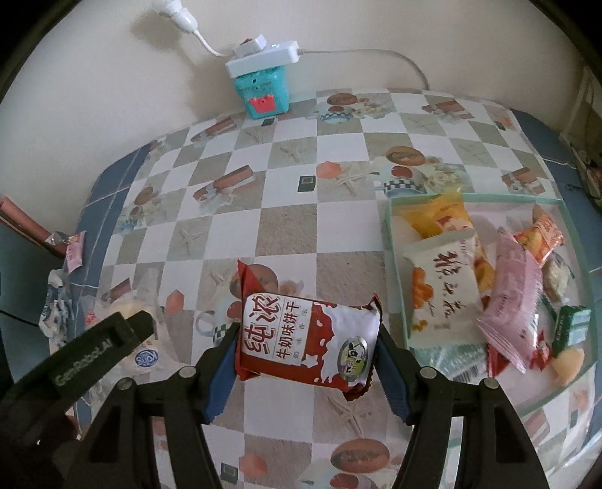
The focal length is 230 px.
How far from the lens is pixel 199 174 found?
0.318 metres

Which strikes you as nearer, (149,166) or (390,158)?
(390,158)

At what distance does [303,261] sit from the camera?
23.1 centimetres

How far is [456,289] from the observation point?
14.5 cm

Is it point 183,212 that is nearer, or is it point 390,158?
point 390,158

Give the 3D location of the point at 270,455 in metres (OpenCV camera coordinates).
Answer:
(-0.033, 0.182, 0.164)

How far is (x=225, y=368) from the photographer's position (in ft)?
0.265

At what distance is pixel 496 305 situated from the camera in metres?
0.120

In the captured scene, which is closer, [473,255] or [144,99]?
[473,255]

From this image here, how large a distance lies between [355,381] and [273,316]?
0.048 meters

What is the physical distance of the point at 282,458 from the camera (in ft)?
0.530

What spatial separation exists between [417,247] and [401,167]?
0.136 m

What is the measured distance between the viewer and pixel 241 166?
30.2 cm

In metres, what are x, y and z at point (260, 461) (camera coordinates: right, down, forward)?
(-0.044, 0.191, 0.162)

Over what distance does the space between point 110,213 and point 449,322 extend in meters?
0.586

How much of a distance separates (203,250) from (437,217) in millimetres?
253

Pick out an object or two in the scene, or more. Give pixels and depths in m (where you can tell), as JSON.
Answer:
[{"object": "teal toy box", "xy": [263, 91], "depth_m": 0.288}, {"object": "white power strip", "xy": [263, 60]}, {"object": "clear tray", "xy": [525, 383]}]

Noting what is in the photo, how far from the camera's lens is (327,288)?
21.7 cm
